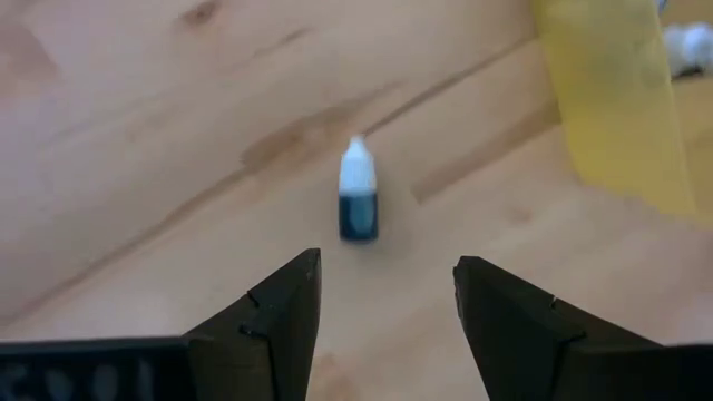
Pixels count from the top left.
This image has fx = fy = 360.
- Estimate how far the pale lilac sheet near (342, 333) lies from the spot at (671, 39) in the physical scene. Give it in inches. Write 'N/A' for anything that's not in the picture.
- N/A
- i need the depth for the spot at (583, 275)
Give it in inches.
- 7.9 inches
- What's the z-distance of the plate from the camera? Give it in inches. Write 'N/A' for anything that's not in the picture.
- N/A
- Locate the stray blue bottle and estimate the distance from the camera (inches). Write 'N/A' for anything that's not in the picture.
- (357, 205), 6.5 inches
